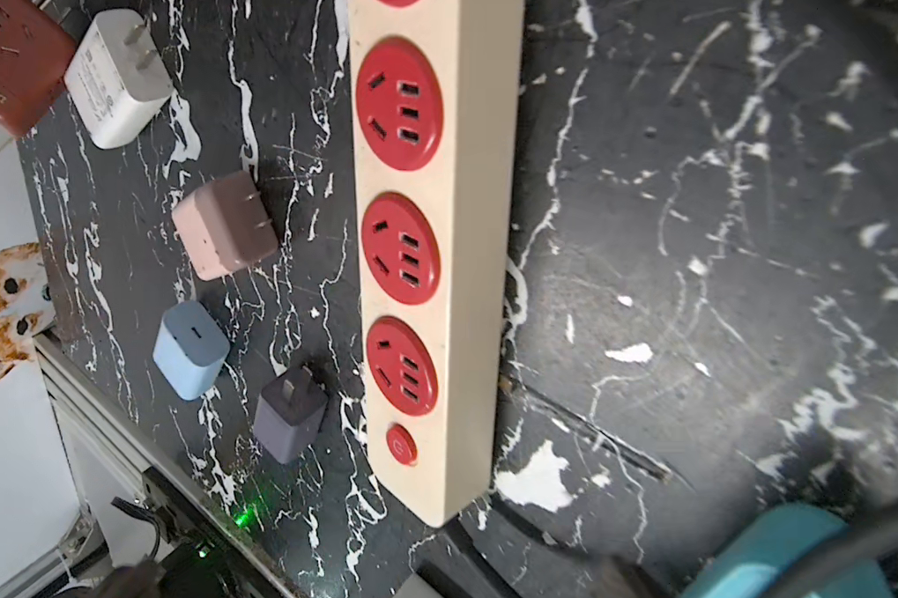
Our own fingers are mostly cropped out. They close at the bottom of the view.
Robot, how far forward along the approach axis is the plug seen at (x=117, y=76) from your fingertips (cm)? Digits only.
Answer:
23.4
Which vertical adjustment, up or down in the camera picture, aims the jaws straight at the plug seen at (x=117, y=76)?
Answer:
up
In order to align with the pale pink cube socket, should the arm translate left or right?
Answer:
left
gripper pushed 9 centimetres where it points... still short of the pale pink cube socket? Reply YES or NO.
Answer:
YES
